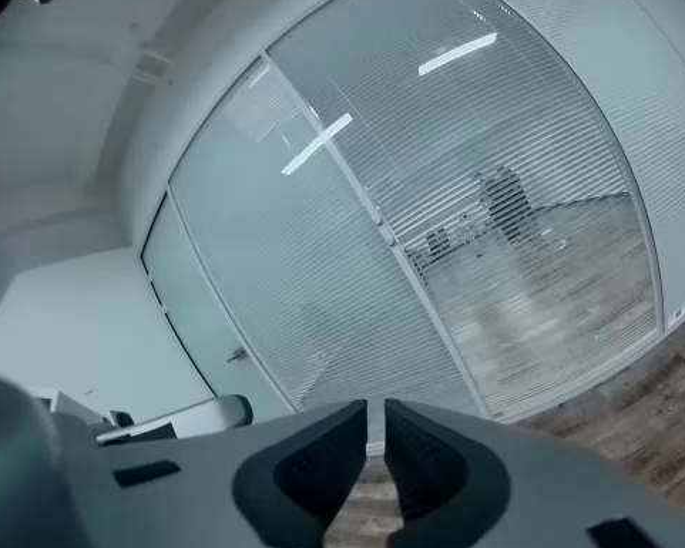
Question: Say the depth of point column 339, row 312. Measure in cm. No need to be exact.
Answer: 107cm

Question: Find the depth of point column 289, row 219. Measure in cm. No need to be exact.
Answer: 110cm

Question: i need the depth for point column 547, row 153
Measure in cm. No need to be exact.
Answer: 60cm

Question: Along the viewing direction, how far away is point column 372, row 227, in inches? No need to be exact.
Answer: 37in

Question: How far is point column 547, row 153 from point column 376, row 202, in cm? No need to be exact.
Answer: 77cm

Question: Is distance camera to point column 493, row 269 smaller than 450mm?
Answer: No

